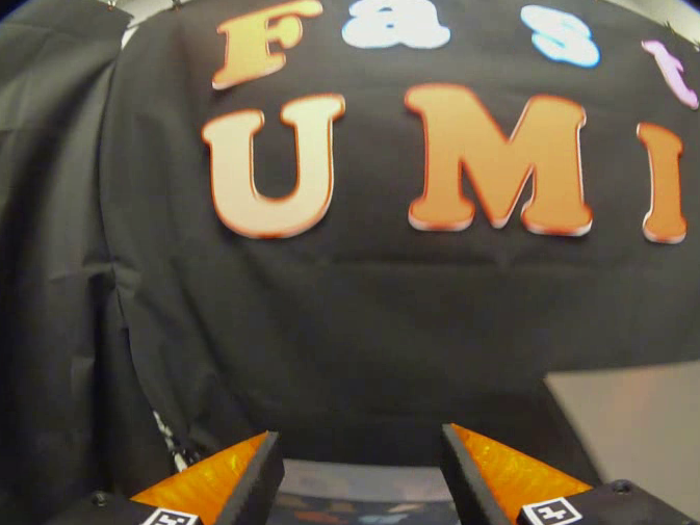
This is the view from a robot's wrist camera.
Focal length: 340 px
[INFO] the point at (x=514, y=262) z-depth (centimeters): 61.7
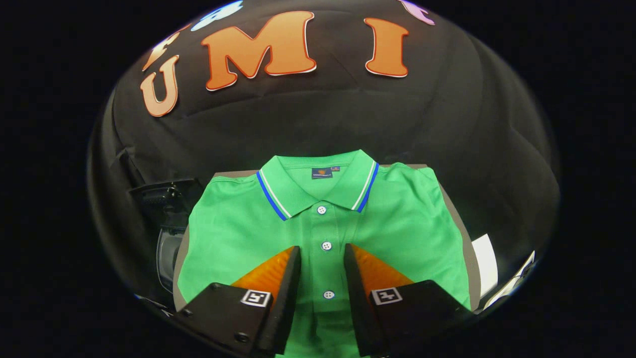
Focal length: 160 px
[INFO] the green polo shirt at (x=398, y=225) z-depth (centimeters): 17.1
